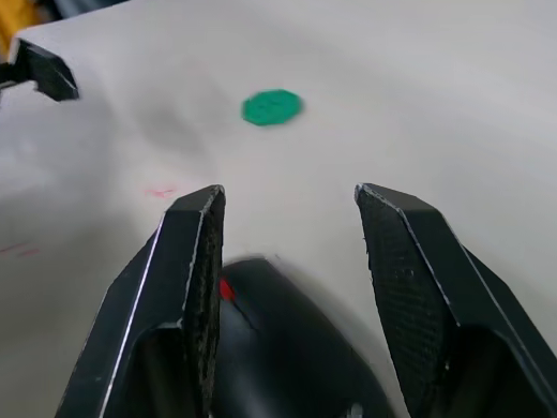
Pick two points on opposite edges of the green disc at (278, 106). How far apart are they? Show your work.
Real span ≈ 4.7 cm
Opposite edges: (243, 111), (301, 103)
Span in the image = √((301 - 243)² + (111 - 103)²) = 59 px
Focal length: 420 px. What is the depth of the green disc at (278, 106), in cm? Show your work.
Distance = focal length · real span / span in the image = 420 · 4.7 / 59 = 33.5 cm
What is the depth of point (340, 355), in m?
0.16
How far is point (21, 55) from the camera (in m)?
0.27
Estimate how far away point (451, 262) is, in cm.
6.5
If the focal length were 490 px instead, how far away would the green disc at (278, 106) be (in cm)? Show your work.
Distance = focal length · real span / span in the image = 490 · 4.7 / 59 = 39.0 cm
